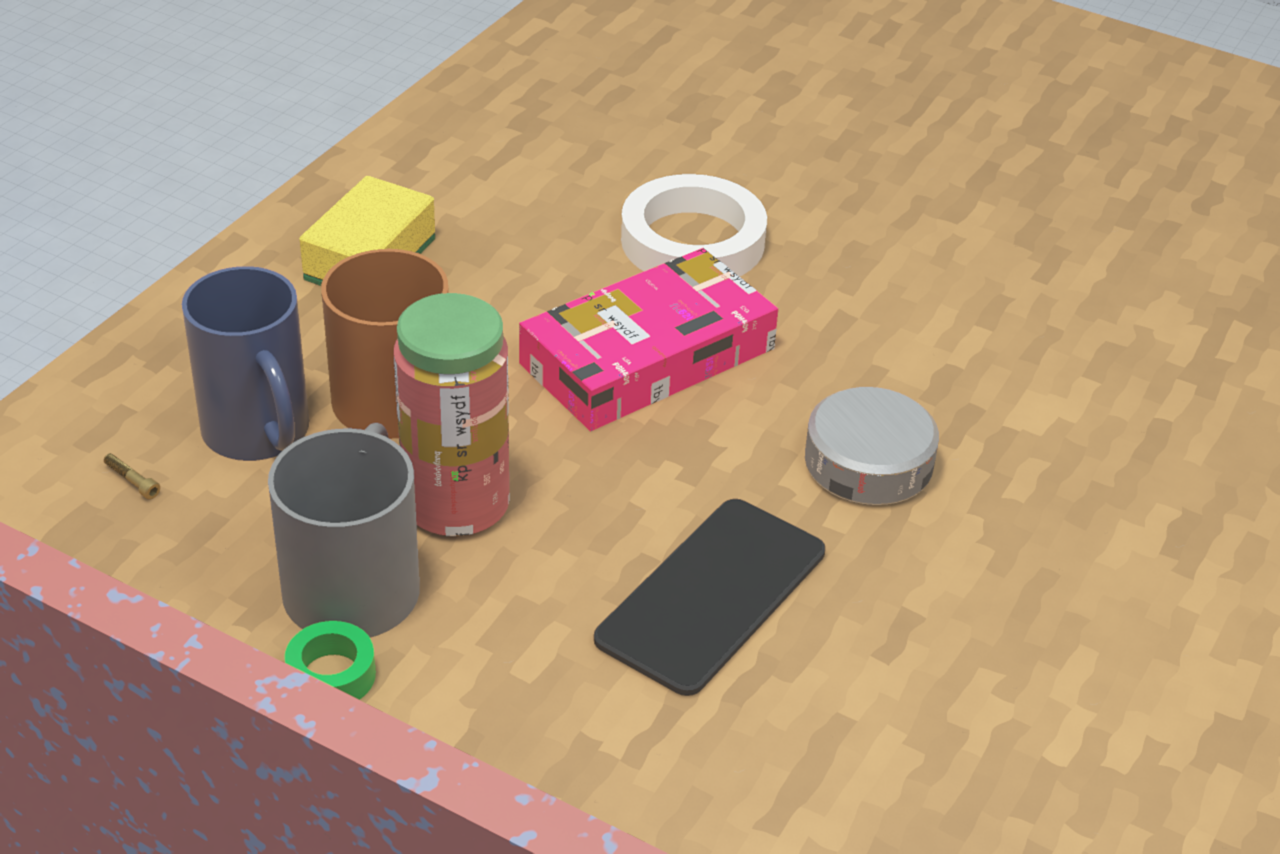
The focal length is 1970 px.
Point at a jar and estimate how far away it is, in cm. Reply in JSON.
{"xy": [454, 411], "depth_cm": 116.1}
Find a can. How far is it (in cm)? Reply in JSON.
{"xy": [871, 445], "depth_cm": 126.3}
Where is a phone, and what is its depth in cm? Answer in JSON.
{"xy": [709, 596], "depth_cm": 119.4}
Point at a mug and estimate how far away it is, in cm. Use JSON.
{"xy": [366, 343], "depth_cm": 125.1}
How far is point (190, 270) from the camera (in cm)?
143.3
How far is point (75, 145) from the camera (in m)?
2.864
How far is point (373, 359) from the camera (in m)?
1.259
